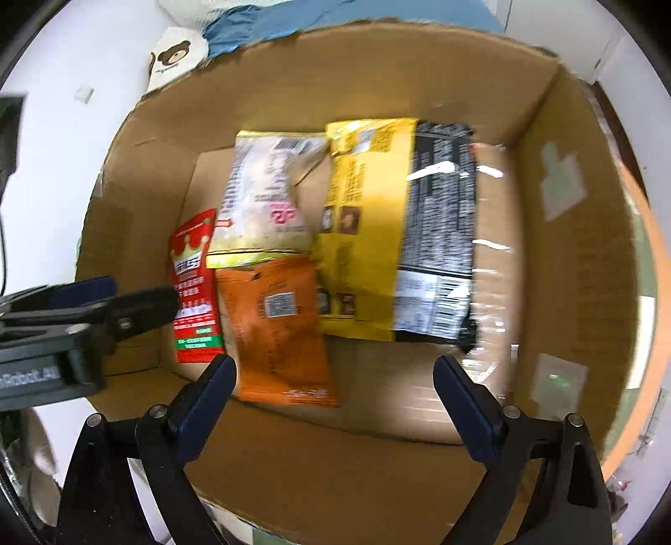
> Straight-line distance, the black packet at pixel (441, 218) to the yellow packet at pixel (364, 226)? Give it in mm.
Close to 47 millimeters.
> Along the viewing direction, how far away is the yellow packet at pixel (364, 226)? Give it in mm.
Roughly 154 millimeters from the viewpoint.
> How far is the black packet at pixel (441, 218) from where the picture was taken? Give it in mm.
I'd say 141 millimeters.
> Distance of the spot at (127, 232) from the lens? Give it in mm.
176 millimeters from the camera.
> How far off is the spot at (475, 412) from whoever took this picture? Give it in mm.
Approximately 71 millimeters.
